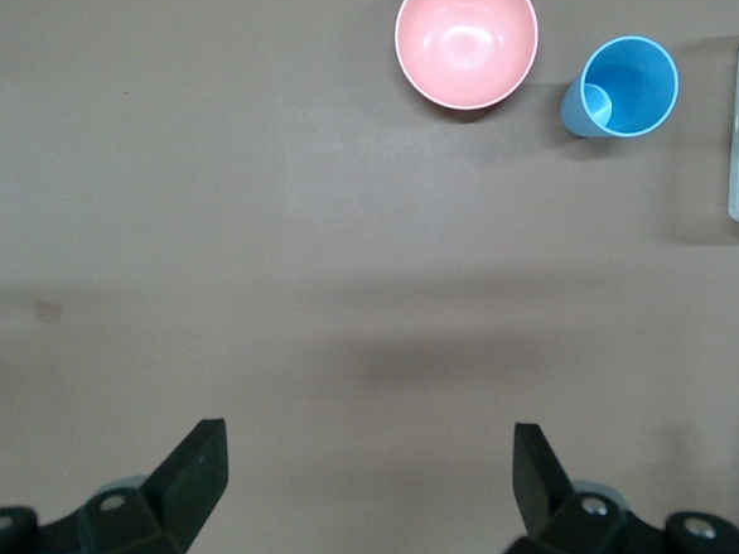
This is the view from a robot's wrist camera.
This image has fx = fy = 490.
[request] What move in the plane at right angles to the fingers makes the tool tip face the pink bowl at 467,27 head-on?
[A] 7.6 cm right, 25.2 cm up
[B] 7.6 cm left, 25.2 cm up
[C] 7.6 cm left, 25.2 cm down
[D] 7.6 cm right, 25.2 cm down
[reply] A
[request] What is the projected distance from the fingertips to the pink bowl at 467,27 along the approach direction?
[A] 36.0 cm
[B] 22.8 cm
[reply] A
